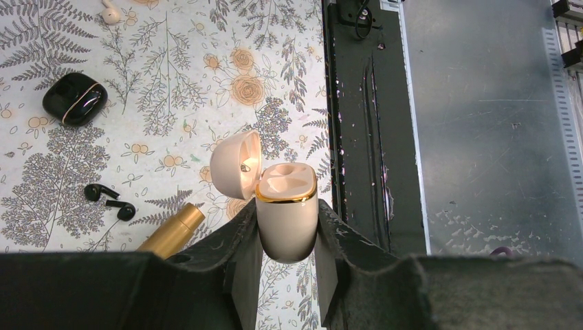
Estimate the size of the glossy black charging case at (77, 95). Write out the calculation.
Physical size ≈ 5.0 cm
Opposite edges: (60, 119), (90, 78)
Size in pixels = √((90 − 60)² + (119 − 78)²) = 51 px
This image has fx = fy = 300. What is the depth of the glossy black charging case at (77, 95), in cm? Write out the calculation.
Depth = focal length × physical size ÷ size in pixels = 300 × 5.0 ÷ 51 = 29.4 cm
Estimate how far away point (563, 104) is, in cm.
56.2
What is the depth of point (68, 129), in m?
0.303
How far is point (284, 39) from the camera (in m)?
0.399
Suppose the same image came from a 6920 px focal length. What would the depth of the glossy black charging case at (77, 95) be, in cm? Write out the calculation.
Depth = focal length × physical size ÷ size in pixels = 6920 × 5.0 ÷ 51 = 678.4 cm
